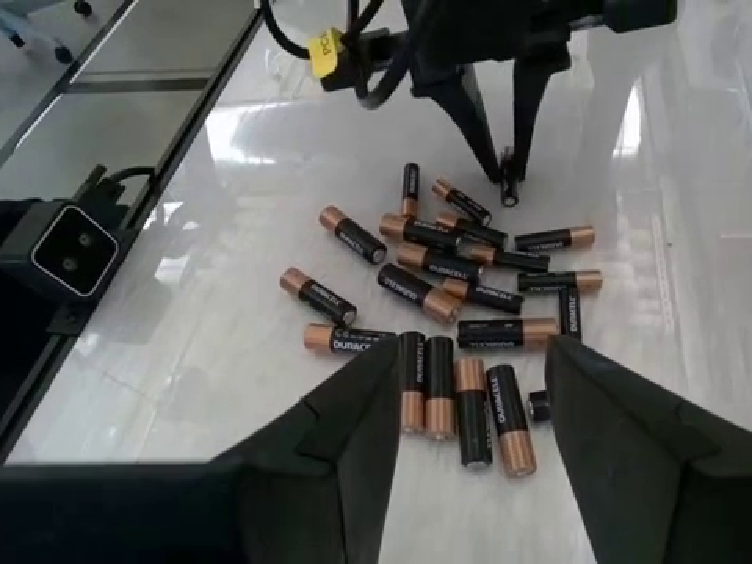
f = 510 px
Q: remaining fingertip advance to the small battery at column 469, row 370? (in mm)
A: Roughly 113mm ahead of the tips.
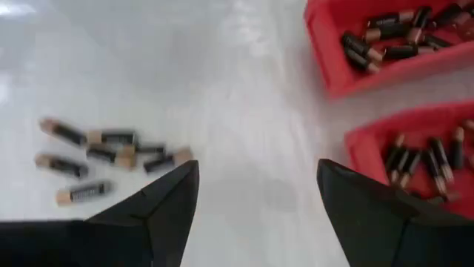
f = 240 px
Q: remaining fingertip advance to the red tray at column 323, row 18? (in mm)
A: Roughly 150mm ahead of the tips.
